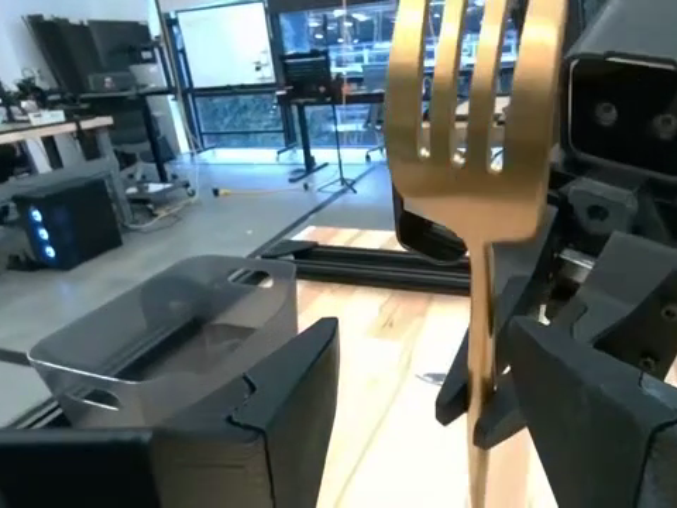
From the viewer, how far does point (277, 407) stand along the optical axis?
65 millimetres

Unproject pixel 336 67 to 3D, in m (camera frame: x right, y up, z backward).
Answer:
(-0.010, 1.591, -3.918)

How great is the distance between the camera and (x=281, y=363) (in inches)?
3.15

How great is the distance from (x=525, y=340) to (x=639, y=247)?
0.226ft

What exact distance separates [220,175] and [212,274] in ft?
13.739

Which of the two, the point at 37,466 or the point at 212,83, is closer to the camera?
the point at 37,466

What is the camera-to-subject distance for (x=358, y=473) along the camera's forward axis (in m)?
0.313

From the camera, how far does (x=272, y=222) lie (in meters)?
3.317

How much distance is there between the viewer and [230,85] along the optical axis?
4478 mm

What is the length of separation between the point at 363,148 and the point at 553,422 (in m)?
4.272

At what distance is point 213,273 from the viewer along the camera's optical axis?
50.5cm

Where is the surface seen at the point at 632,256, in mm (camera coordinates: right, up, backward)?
(90, -1, -131)

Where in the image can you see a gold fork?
(476, 98)

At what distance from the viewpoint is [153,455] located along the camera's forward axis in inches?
1.44

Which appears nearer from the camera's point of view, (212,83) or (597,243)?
(597,243)

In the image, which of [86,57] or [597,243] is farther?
[86,57]

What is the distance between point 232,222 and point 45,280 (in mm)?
1187

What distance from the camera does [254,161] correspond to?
463.7 cm
